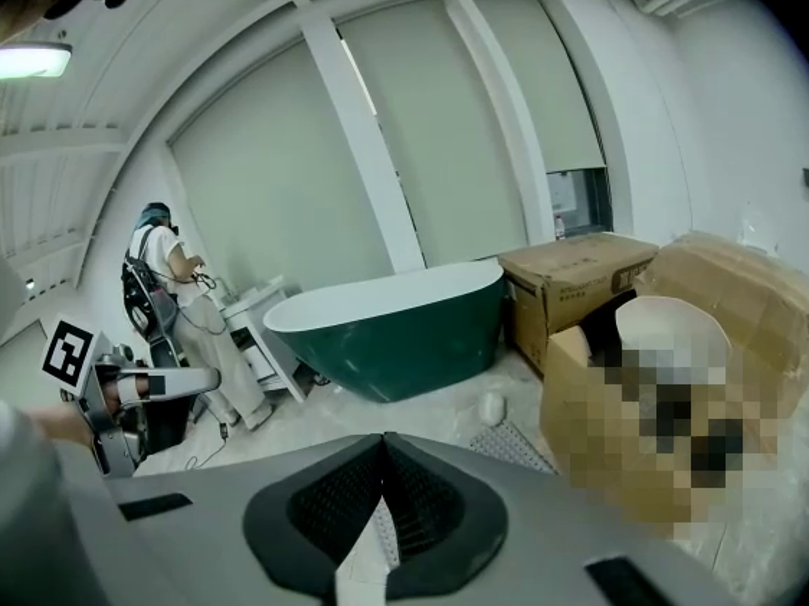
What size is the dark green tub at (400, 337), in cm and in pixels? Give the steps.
Real span ~ 95.8 cm
Opposite edges: (299, 356), (498, 318)
Apparent span = sqrt((498 - 299)**2 + (356 - 318)**2) = 203 px
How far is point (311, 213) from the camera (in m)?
1.427
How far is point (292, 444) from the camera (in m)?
1.127
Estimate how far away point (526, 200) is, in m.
1.161
